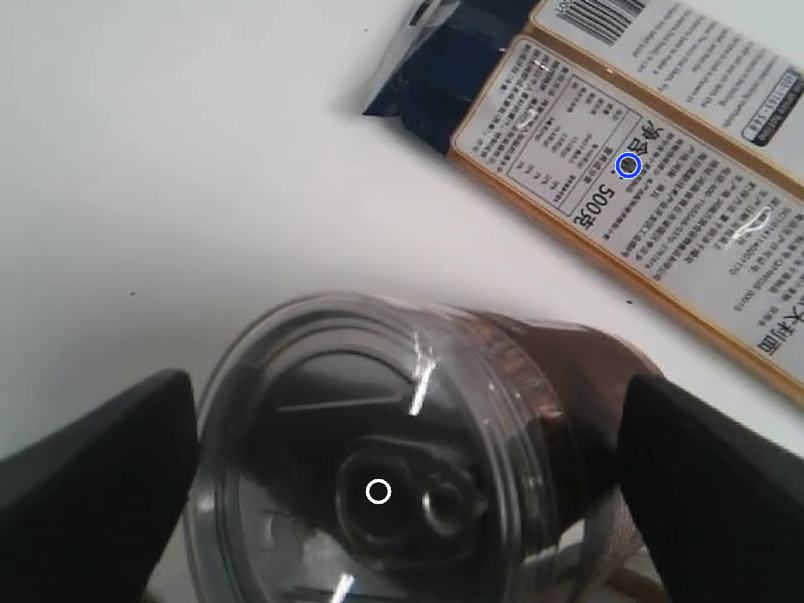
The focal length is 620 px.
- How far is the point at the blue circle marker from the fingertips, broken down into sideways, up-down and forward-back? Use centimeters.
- Right by 7.4 centimeters, up by 3.7 centimeters, forward by 10.2 centimeters
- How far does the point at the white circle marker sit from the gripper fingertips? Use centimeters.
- 1.6 centimeters
